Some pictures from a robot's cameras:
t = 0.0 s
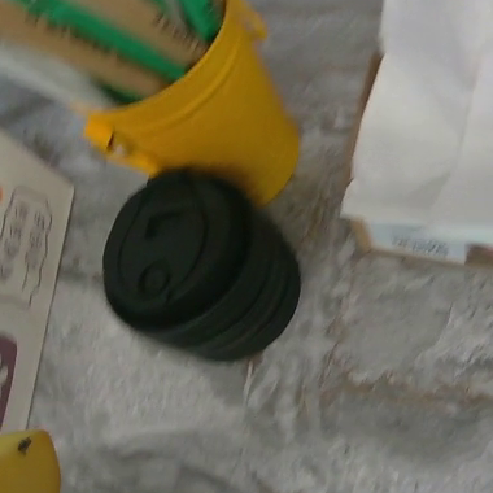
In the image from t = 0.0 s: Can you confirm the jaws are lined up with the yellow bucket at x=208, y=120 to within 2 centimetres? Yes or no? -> no
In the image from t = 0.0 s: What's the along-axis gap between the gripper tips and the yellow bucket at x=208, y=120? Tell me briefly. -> The yellow bucket at x=208, y=120 is 17.8 centimetres ahead.
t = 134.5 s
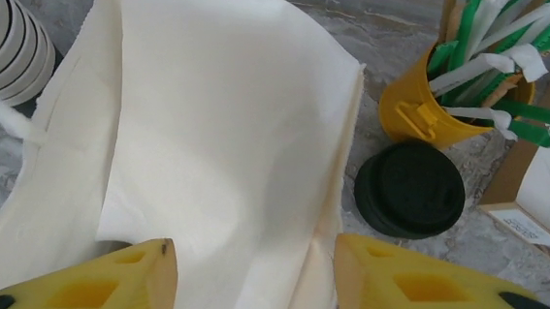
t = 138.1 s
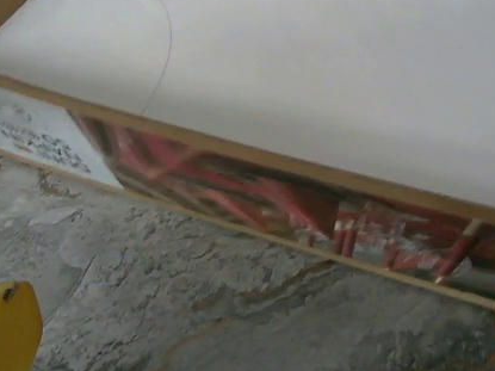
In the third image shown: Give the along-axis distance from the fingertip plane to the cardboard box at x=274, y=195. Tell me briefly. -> 2.1 centimetres or so.
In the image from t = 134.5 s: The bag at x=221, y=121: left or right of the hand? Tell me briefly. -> Confirmed: left.
